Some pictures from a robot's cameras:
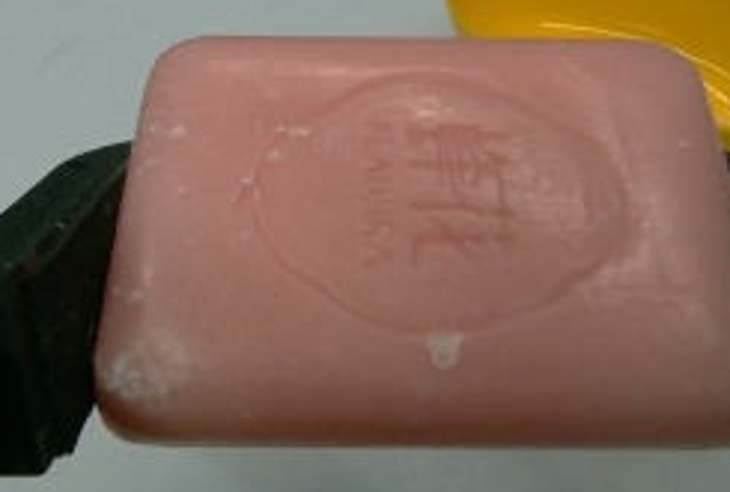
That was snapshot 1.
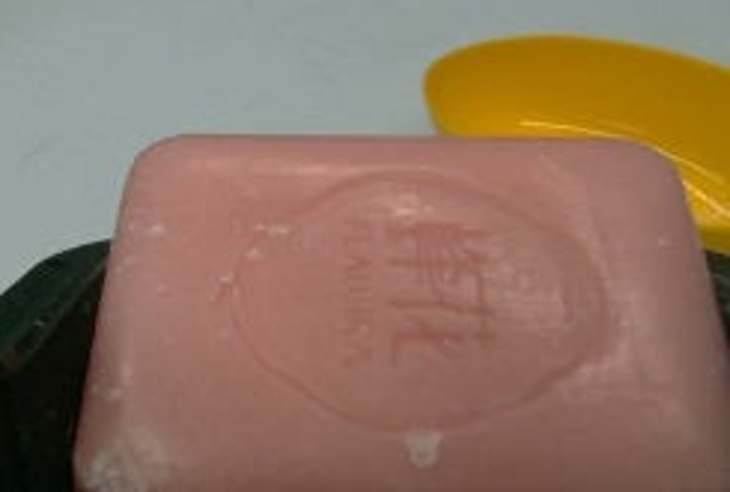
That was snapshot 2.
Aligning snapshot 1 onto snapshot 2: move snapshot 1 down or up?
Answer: down
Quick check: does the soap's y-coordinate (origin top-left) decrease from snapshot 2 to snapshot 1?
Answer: yes
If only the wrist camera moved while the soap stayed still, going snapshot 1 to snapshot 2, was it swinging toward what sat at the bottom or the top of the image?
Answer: the top
